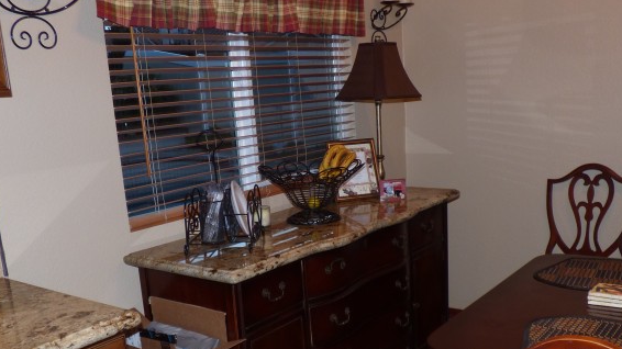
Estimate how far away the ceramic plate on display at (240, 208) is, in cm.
233.2
